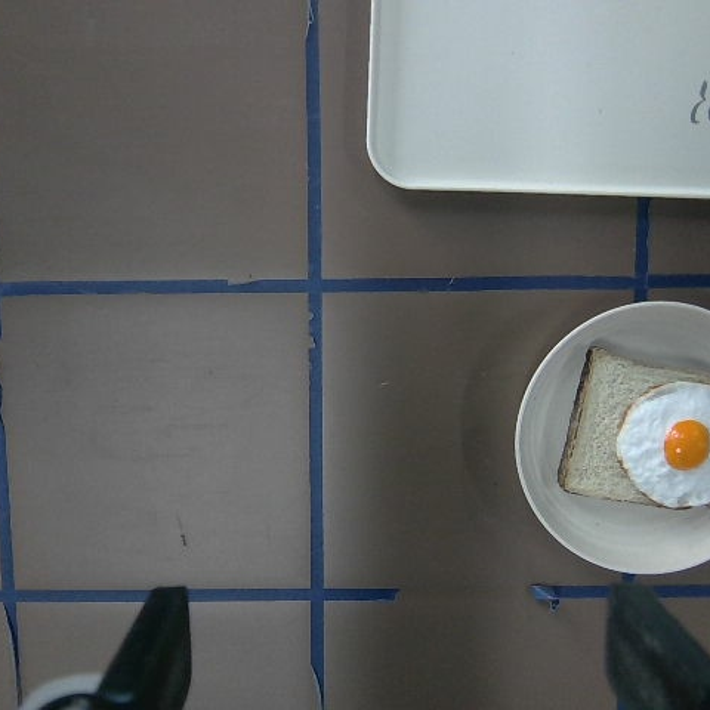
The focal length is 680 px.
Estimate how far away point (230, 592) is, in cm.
53.5
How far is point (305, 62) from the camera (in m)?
0.493
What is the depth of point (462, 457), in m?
0.523
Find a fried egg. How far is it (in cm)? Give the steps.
Position in the image: (684, 432)
Edge pixels: (682, 382), (682, 506)
Span in the image = 506 - 382 = 124 px
Physical span ~ 9.2 cm
Depth = focal length * physical span / span in the image = 680 * 9.2 / 124 = 50.5 cm
